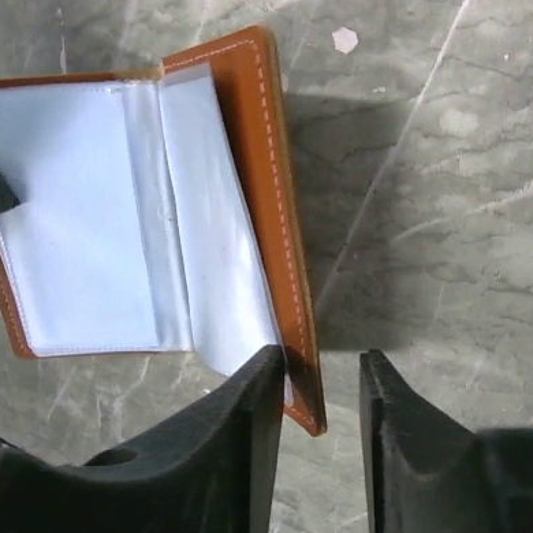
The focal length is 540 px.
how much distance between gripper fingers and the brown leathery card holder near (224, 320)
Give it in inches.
1.5 inches

